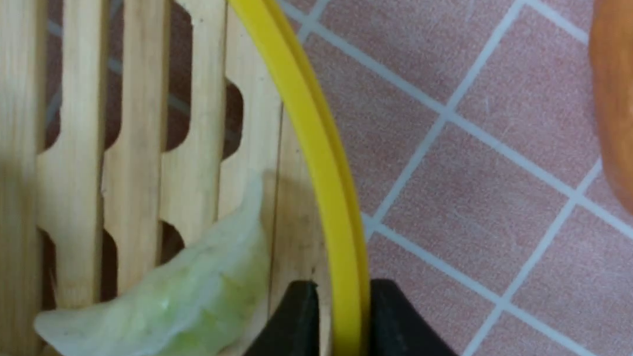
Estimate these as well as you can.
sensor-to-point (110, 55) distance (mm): 139
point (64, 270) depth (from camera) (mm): 129
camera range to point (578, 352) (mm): 168
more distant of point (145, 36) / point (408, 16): point (408, 16)
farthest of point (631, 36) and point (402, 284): point (402, 284)
